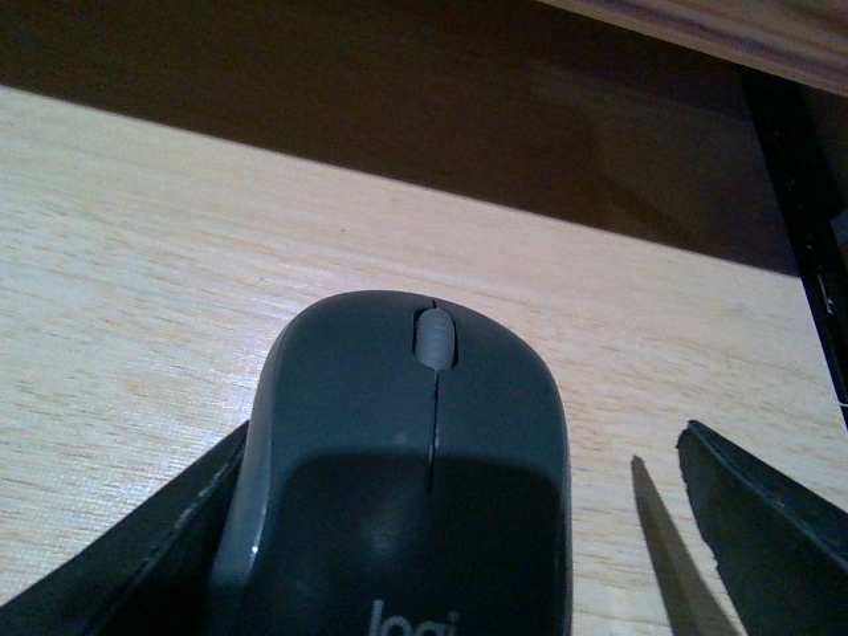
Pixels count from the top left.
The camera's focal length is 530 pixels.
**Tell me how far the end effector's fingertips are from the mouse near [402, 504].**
29 millimeters.

